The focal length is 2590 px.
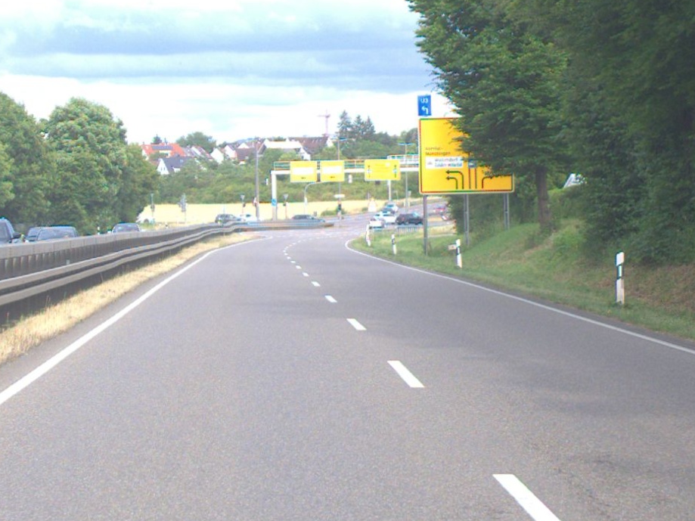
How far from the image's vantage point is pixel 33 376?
80.1 feet

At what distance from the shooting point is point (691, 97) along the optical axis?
57989 mm

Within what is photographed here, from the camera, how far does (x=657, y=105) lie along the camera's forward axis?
57.5m

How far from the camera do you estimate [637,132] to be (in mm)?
68433

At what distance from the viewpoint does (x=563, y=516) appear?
13.3 metres

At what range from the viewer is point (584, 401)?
21.6 m

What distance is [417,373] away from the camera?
2513 centimetres

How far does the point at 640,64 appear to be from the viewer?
193 feet

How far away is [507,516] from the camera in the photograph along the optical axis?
13.4 metres
